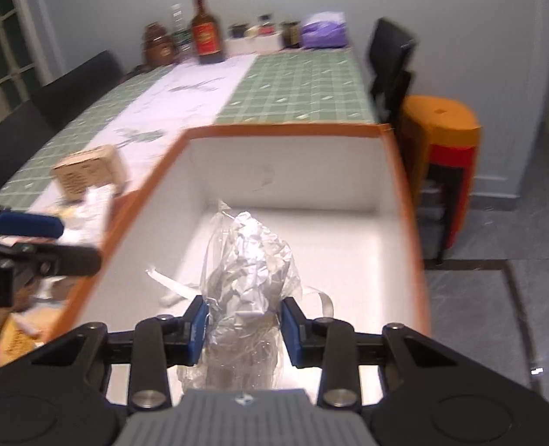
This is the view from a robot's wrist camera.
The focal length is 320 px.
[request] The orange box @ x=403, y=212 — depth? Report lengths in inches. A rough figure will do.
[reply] Depth: 9 inches.
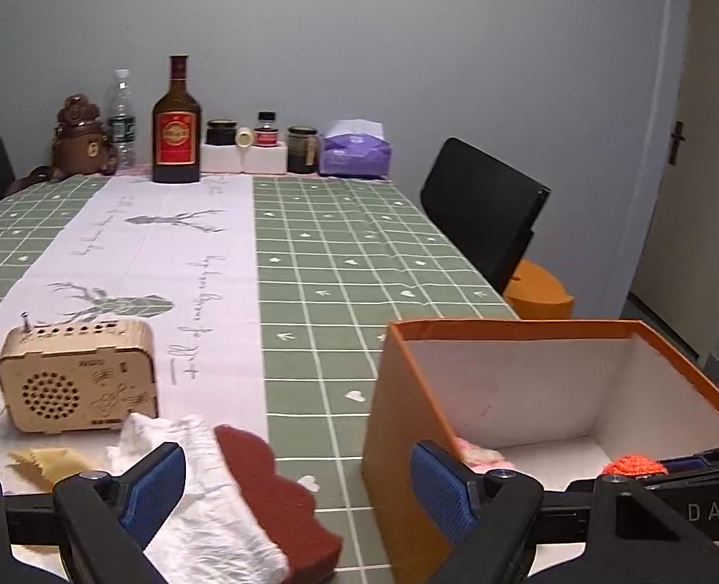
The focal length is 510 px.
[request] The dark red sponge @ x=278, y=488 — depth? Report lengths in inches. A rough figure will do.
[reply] Depth: 11 inches.
